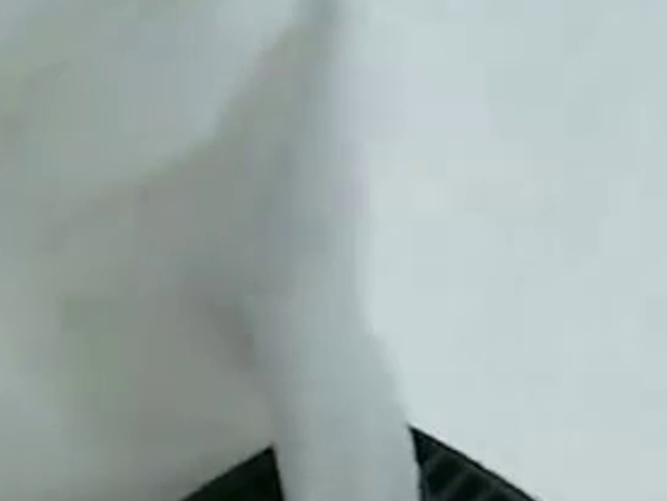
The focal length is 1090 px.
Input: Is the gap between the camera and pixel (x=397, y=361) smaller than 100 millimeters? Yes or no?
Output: No.
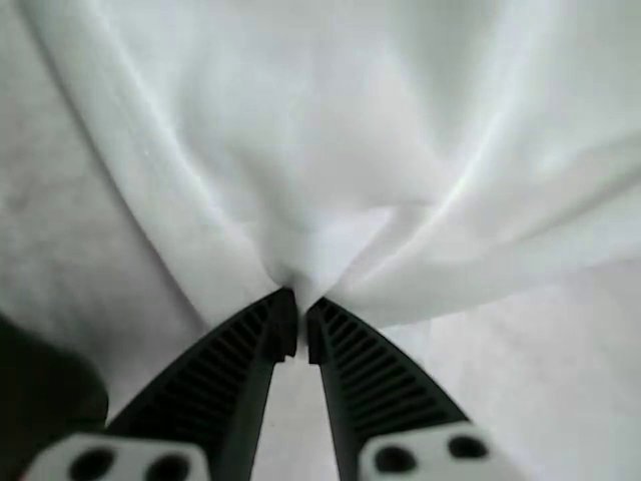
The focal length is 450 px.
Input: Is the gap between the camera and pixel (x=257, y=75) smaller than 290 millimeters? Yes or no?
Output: Yes.
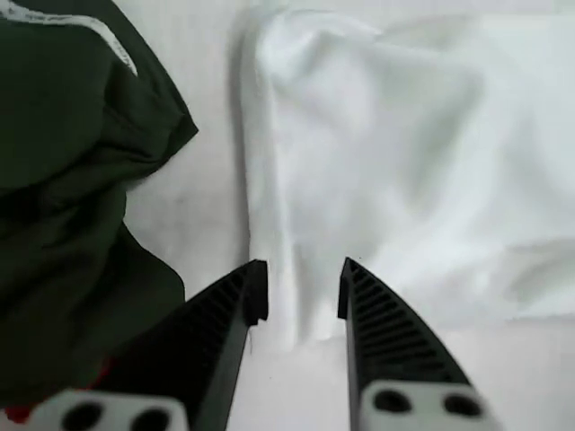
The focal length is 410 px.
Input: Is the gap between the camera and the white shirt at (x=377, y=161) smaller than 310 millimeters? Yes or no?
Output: Yes.
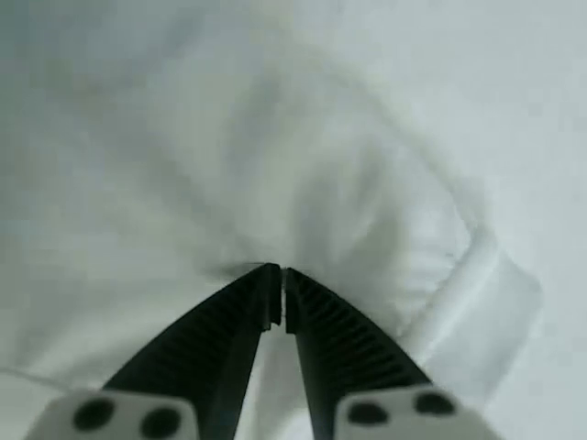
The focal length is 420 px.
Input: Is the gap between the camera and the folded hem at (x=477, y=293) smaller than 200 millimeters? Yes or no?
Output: Yes.
